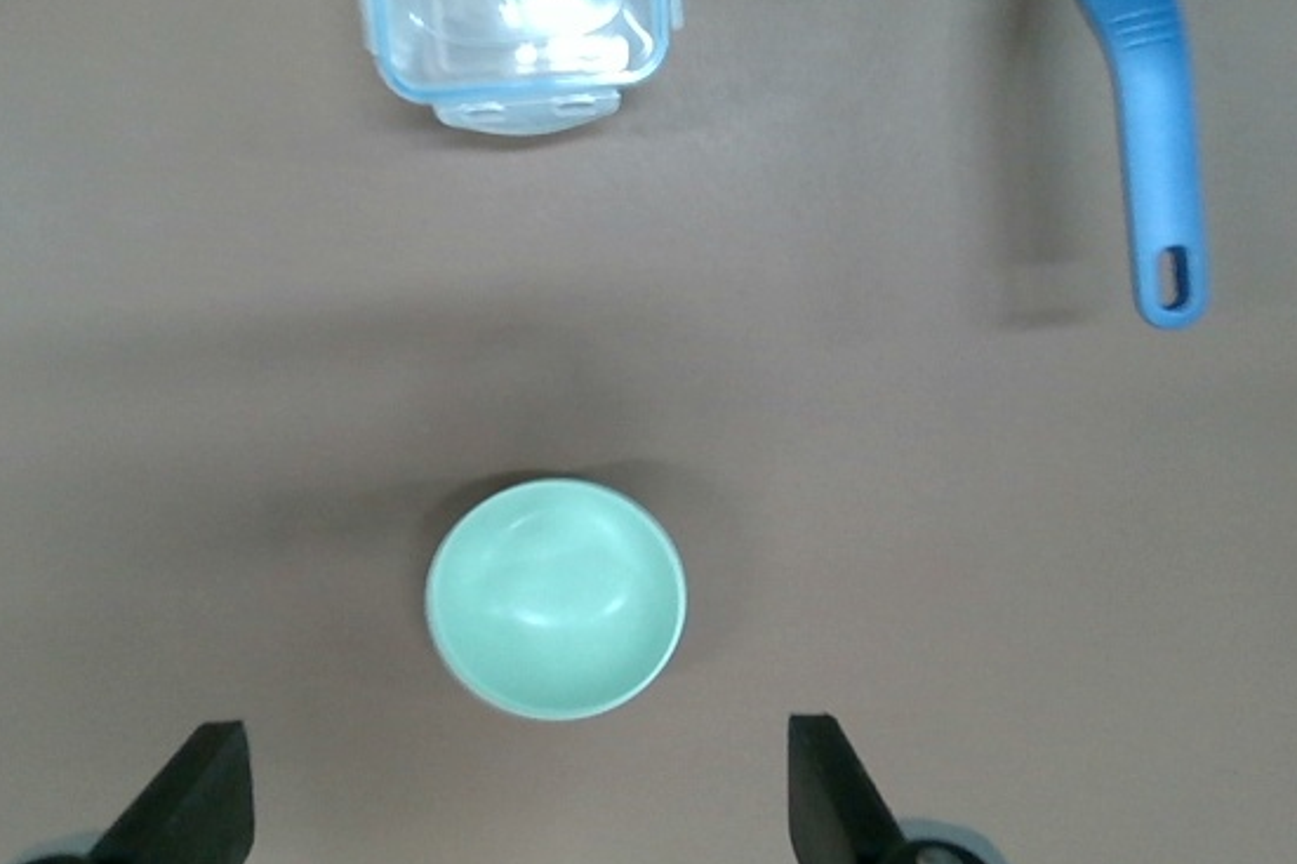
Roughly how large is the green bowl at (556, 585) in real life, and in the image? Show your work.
True size ~ 14.0 cm
Edges: (427, 599), (683, 599)
Size in pixels = 683 - 427 = 256 px
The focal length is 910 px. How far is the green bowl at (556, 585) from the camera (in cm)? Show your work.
Depth = focal length * true size / size in pixels = 910 * 14.0 / 256 = 49.8 cm
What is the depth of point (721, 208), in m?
0.488
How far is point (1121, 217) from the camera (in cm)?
49.0
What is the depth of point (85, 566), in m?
0.530
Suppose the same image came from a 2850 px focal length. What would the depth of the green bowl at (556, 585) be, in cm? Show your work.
Depth = focal length * true size / size in pixels = 2850 * 14.0 / 256 = 155.9 cm
